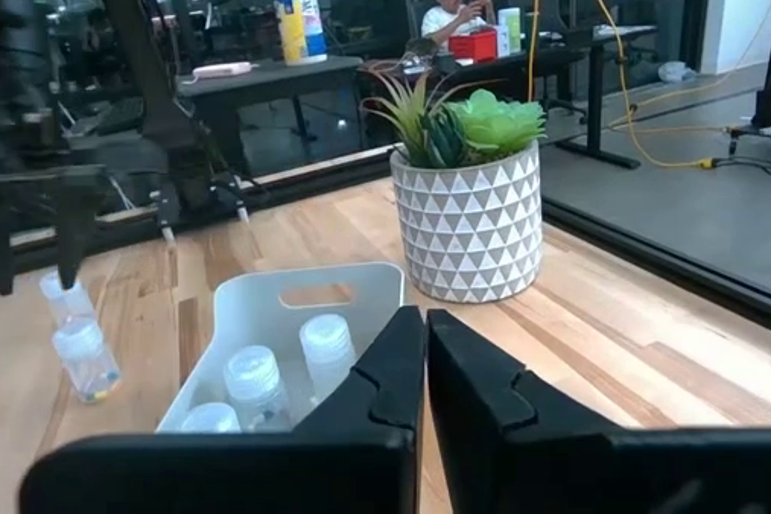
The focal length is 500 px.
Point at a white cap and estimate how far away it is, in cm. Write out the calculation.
Position in the image: (250, 374)
Edge pixels: (226, 382), (276, 365)
Apparent size = √((276 - 226)² + (382 - 365)²) = 53 px
Real size ≈ 3.1 cm
Distance from the camera = focal length · real size / apparent size = 500 · 3.1 / 53 = 29.2 cm
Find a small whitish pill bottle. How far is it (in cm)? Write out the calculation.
Position in the image: (81, 347)
Edge pixels: (70, 322), (105, 397)
Apparent size = √((105 - 70)² + (397 - 322)²) = 83 px
Real size ≈ 6.8 cm
Distance from the camera = focal length · real size / apparent size = 500 · 6.8 / 83 = 41.0 cm
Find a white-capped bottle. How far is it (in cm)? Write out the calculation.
Position in the image: (324, 332)
Edge pixels: (306, 362), (354, 351)
Apparent size = √((354 - 306)² + (362 - 351)²) = 49 px
Real size ≈ 3.1 cm
Distance from the camera = focal length · real size / apparent size = 500 · 3.1 / 49 = 31.6 cm
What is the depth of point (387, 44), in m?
3.457
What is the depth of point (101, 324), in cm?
50.9
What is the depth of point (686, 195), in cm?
265.3
